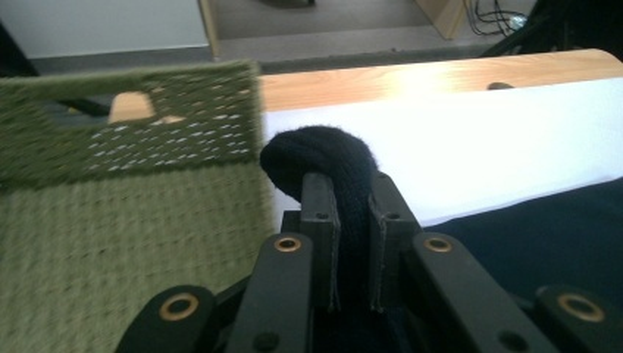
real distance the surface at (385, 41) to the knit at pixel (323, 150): 165 centimetres.
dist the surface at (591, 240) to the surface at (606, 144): 16 centimetres.
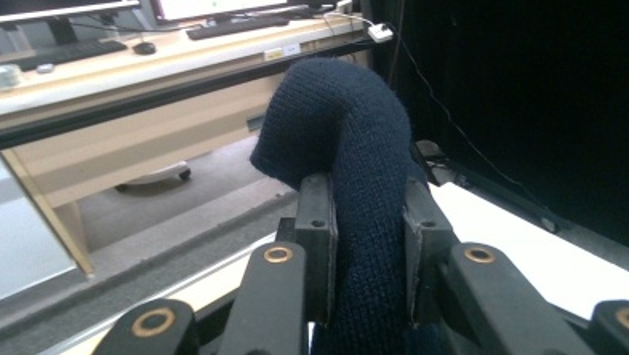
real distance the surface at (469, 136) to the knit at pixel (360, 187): 160 centimetres.
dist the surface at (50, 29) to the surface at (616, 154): 207 centimetres.
